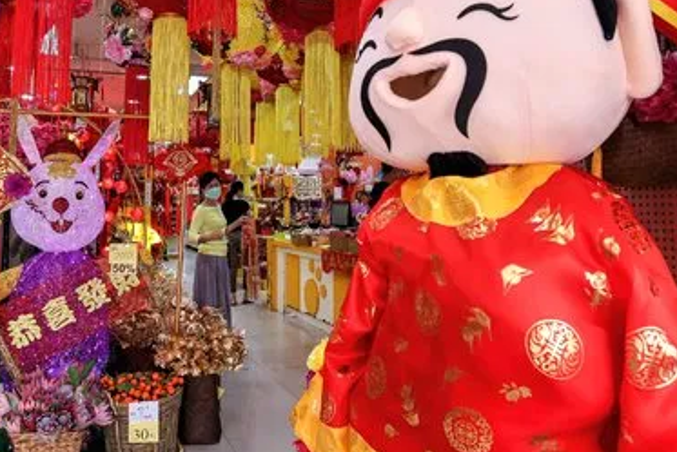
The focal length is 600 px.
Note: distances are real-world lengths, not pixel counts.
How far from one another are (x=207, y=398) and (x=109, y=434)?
1.77ft

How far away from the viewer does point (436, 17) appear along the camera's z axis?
3.37 feet

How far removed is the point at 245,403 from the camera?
3.85 m

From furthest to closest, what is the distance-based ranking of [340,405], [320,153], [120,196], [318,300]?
[318,300]
[120,196]
[320,153]
[340,405]

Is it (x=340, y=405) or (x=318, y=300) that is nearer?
(x=340, y=405)

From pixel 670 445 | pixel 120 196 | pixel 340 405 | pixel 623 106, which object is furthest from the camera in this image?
pixel 120 196

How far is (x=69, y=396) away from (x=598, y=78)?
253 cm

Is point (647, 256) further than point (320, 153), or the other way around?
point (320, 153)

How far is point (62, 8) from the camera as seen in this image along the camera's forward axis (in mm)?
2120

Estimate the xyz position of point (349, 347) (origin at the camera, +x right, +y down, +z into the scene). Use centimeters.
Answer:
(2, 25, 130)

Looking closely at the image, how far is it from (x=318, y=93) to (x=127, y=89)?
1776mm

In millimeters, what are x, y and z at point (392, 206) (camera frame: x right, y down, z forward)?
(105, -42, 1226)

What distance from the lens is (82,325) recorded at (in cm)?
303

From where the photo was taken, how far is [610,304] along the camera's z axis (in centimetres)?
97

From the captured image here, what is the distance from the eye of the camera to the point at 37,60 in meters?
2.11

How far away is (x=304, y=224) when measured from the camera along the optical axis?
9.78 meters

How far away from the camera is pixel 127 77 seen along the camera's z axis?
410 cm

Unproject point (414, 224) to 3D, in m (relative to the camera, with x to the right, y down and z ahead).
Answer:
(0.13, -0.01, 1.13)

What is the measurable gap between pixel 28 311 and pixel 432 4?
8.82 feet

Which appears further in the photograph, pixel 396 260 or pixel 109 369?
pixel 109 369

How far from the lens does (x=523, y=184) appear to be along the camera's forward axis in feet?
3.42

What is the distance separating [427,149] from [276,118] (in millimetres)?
3452

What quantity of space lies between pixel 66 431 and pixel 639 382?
2392mm
